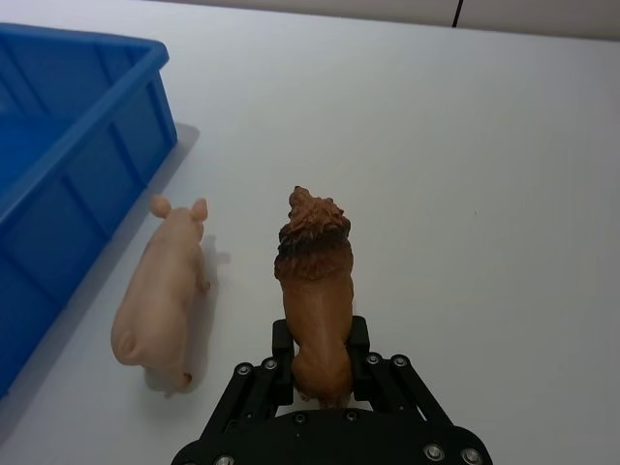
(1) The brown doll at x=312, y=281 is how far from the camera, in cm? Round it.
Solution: 15 cm.
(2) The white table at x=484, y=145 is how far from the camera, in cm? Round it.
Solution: 30 cm.
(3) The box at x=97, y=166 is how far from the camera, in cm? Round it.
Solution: 21 cm.
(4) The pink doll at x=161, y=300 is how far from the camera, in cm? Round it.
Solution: 16 cm.
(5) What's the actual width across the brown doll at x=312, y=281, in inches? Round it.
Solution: 1 in.
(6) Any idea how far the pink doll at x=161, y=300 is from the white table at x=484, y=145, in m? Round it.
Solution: 0.26 m.
